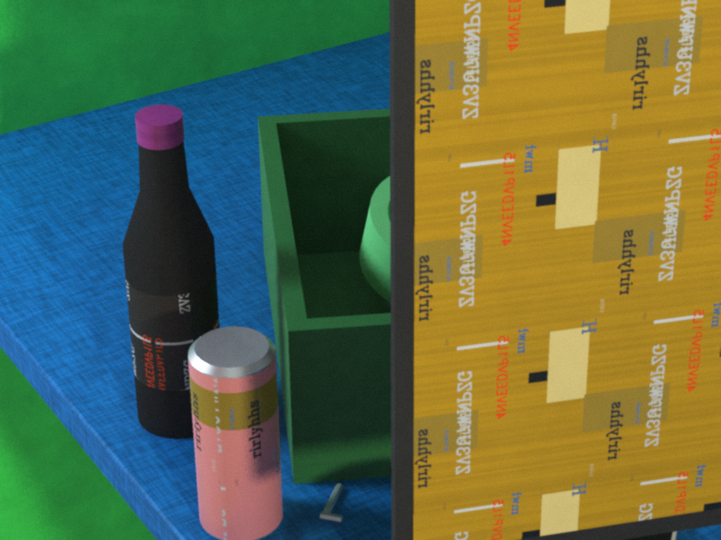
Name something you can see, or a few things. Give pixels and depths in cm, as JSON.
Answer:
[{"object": "bottle", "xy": [167, 275], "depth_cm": 121.7}]

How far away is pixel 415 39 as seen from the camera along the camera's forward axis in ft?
2.58

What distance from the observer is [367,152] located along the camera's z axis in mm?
1445

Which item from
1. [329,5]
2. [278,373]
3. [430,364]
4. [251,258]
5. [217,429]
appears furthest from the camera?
[329,5]

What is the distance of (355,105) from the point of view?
1.72 meters

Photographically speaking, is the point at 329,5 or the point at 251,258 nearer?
the point at 251,258

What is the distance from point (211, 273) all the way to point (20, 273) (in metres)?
0.29

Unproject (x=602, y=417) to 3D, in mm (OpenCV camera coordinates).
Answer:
(117, 71, 913)

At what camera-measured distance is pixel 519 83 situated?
2.654ft

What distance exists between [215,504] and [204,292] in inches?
5.75

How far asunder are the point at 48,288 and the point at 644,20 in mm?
750

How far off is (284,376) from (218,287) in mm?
191

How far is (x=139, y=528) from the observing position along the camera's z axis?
197.2cm

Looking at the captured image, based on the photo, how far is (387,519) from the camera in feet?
3.97

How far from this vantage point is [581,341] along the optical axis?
0.89m

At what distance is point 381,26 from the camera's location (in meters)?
1.85

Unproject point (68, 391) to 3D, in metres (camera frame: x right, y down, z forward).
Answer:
(-0.206, 0.086, 1.335)
